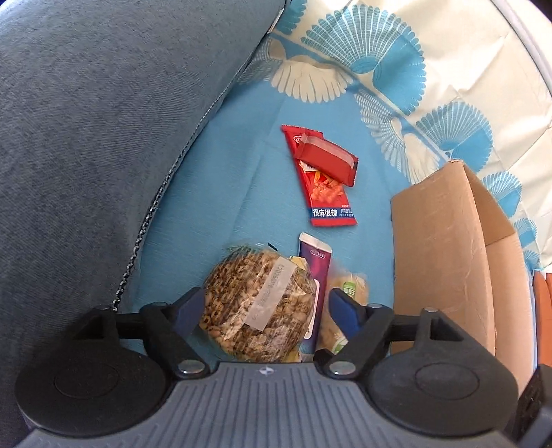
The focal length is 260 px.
> If I'm looking through this camera, how far away is pixel (407, 44)? In cm, please. A rough figure will do.
33
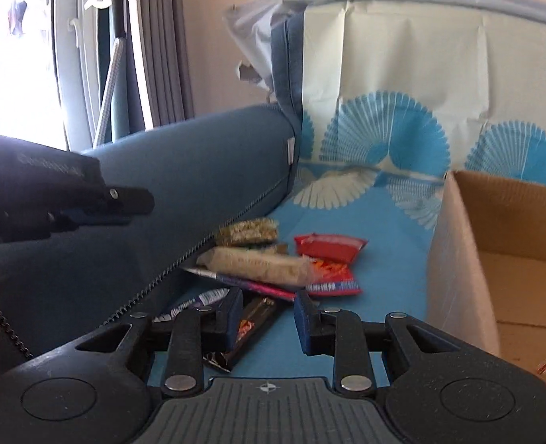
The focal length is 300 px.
> If I'm looking through this camera, how far away is pixel (329, 194)? In cm, please. A rough figure will do.
53
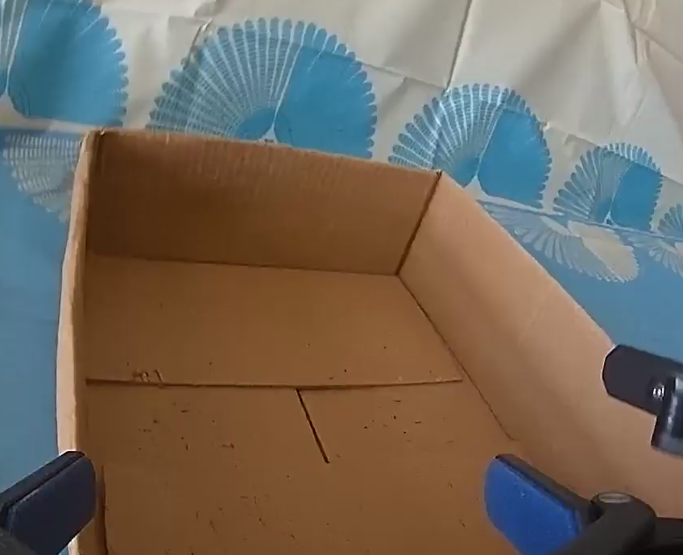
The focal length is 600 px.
> If I'm looking through this camera, how far away is pixel (365, 149)? In cm, please. A rough figure will do.
72
